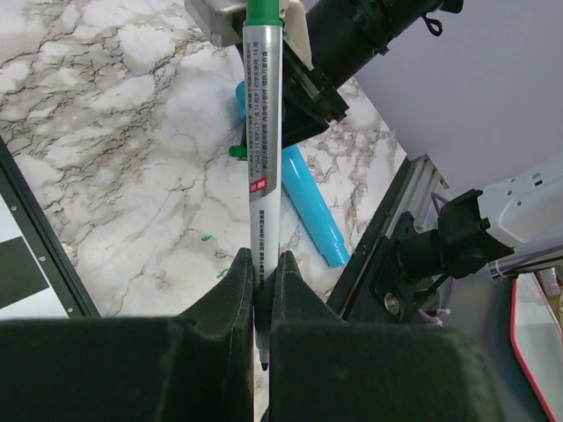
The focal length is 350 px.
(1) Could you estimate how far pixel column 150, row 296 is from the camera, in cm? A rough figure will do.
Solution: Approximately 26 cm
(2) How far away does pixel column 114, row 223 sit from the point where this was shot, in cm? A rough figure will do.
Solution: Approximately 27 cm
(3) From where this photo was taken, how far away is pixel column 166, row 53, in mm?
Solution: Approximately 365 mm
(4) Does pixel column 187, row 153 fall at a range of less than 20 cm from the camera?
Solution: No
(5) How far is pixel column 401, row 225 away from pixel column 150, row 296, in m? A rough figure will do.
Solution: Approximately 0.41 m
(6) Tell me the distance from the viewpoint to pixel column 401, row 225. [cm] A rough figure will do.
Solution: Approximately 55 cm
